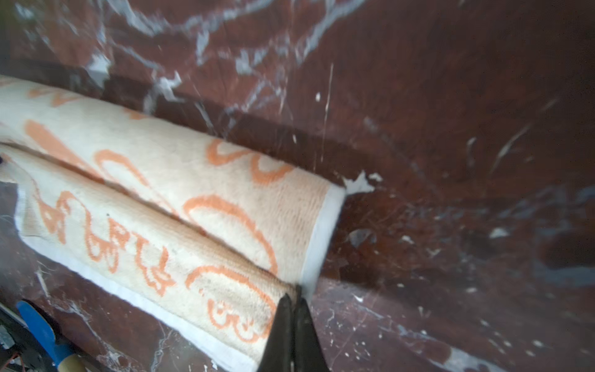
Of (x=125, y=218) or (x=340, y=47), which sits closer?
(x=340, y=47)

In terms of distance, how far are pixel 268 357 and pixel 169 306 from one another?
83mm

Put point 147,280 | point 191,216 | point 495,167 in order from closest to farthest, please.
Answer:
point 495,167 < point 191,216 < point 147,280

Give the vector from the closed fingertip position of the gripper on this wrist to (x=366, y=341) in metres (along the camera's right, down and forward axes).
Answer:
(0.041, 0.025, 0.015)

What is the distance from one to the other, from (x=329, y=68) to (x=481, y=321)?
0.12m

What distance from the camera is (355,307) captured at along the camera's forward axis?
0.11 meters

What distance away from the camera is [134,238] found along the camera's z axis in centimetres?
11.2

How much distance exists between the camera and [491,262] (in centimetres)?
8.0

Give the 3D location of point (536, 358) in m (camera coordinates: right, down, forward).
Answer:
(0.099, 0.064, 0.083)

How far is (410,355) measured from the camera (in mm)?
103

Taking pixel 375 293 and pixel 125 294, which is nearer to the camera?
pixel 375 293

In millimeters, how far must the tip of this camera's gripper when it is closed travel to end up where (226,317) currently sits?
32

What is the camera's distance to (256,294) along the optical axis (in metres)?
0.09

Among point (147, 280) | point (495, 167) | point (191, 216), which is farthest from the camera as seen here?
point (147, 280)

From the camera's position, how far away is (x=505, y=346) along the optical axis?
86mm

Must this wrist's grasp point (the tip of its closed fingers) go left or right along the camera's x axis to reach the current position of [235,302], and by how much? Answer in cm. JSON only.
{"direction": "left", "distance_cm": 2.4}

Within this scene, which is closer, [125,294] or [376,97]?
[376,97]

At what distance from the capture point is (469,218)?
0.08 metres

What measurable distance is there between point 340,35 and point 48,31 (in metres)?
0.18

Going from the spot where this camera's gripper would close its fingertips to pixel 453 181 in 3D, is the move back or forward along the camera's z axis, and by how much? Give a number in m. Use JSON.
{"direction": "back", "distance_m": 0.017}

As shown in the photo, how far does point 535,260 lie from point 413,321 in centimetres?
5.1

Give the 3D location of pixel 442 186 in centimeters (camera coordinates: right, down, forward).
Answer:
(5.7, 0.0, 7.9)

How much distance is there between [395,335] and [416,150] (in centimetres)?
8.4

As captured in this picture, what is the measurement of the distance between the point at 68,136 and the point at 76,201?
0.114 ft

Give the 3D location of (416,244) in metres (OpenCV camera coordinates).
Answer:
(0.053, 0.022, 0.087)

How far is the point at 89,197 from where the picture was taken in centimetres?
11.5

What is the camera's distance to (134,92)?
117 millimetres
